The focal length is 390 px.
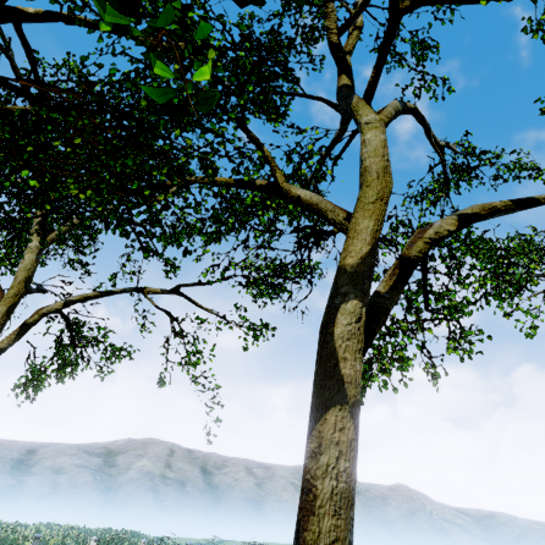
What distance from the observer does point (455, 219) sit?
24.9 ft

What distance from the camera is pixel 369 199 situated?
7.27m

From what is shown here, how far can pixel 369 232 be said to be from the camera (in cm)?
692

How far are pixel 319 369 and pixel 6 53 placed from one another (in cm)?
2680

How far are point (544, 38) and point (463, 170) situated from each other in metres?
10.5

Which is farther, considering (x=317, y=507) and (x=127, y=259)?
(x=127, y=259)

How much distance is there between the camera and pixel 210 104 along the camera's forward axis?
5.45ft

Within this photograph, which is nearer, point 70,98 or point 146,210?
point 146,210

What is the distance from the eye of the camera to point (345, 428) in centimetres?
560

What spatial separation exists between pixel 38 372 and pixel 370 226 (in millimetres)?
25181

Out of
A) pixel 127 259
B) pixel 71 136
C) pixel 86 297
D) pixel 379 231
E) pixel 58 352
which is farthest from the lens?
pixel 127 259

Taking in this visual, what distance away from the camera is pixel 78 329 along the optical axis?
27073mm

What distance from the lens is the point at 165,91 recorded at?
1.95 metres

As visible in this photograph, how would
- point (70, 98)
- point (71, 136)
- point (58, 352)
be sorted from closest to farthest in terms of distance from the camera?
point (71, 136)
point (70, 98)
point (58, 352)

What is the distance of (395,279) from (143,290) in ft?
65.0

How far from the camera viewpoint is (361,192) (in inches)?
297

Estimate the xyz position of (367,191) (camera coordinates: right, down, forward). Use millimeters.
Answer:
(1883, -1623, 7381)

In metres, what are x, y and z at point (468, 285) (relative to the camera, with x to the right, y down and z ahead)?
(8.49, 0.49, 16.14)

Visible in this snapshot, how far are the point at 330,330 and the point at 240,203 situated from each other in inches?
218

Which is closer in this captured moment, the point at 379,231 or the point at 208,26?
the point at 208,26

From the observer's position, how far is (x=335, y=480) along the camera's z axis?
5341 millimetres

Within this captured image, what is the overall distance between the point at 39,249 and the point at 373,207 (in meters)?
21.2

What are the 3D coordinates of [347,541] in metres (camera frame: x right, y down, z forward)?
(0.99, 3.37, 5.24)
